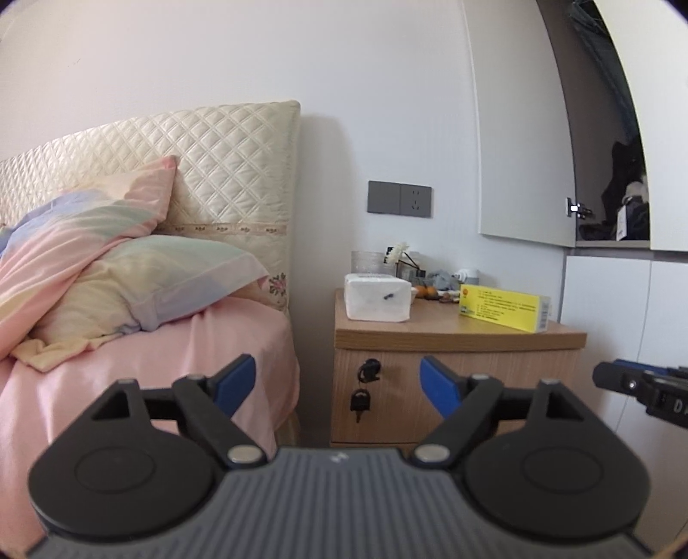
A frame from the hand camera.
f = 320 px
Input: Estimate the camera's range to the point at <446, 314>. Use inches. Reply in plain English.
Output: The camera is 20.4 inches from the point at <446, 314>.
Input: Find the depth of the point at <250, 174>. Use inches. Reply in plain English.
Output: Around 26.2 inches.
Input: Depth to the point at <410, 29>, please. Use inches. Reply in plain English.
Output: 29.3 inches or so.
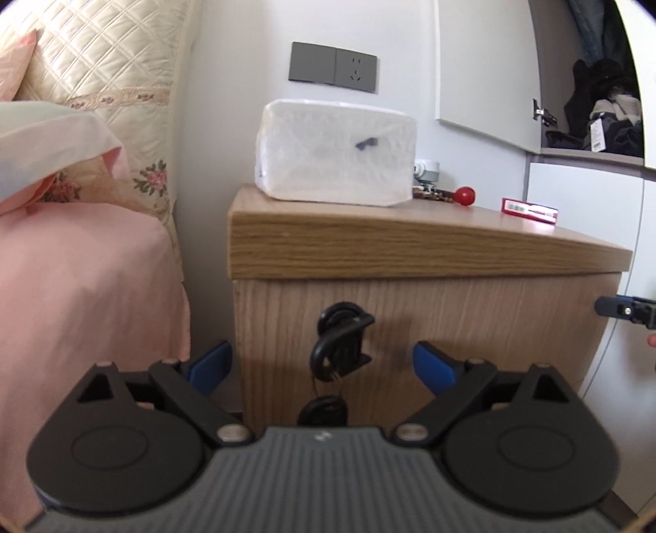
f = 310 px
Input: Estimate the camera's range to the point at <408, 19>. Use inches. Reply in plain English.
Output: The camera is 18.5 inches from the point at <408, 19>.
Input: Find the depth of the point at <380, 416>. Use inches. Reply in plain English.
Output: Around 6.4 inches.
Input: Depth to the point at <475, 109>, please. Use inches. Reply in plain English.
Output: 21.8 inches or so.
